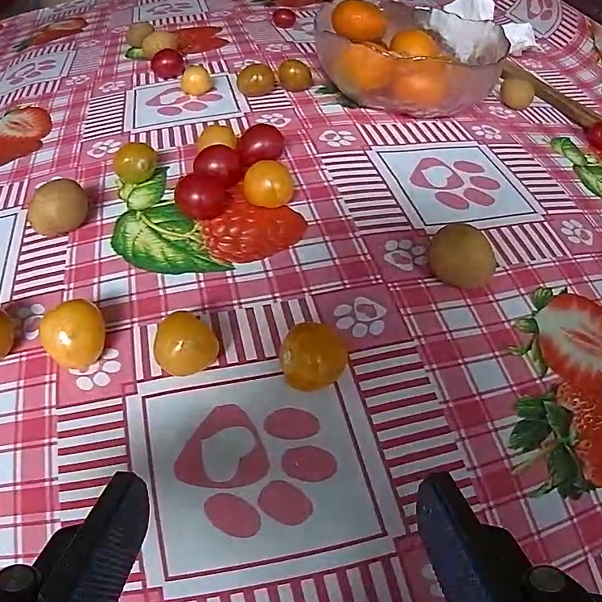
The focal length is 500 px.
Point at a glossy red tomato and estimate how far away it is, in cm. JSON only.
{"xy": [198, 194], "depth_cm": 20.0}
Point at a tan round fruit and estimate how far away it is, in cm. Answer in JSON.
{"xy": [462, 260], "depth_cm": 17.5}
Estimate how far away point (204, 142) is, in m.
0.225
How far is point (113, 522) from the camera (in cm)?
9.3
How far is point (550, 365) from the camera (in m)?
0.168
